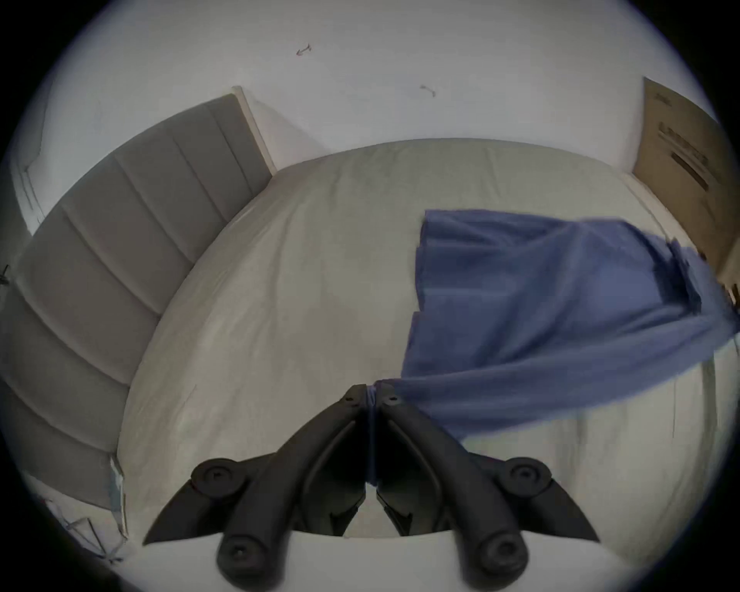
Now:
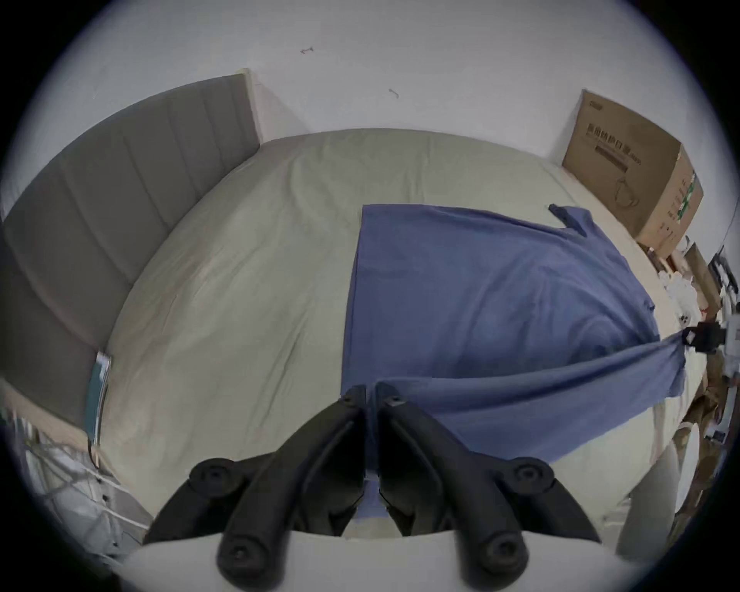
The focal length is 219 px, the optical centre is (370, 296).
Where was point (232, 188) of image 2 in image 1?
[221, 257]
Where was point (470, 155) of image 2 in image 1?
[547, 176]
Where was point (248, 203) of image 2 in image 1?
[228, 297]
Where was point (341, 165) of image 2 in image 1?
[361, 216]
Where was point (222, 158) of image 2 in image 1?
[216, 207]
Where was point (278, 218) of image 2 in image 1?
[255, 349]
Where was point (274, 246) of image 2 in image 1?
[247, 421]
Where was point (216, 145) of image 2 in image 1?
[206, 192]
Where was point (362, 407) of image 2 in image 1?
on the gripper
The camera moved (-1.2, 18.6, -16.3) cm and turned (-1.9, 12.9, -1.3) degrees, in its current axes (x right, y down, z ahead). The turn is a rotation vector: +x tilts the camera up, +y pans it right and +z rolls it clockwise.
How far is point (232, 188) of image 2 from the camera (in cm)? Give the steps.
In image 1: (221, 257)
Lens distortion: too large to triangulate
Estimated depth ≈ 45.6 cm
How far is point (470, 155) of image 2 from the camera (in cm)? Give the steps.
In image 1: (547, 176)
Lens distortion: too large to triangulate
Estimated depth ≈ 55.3 cm
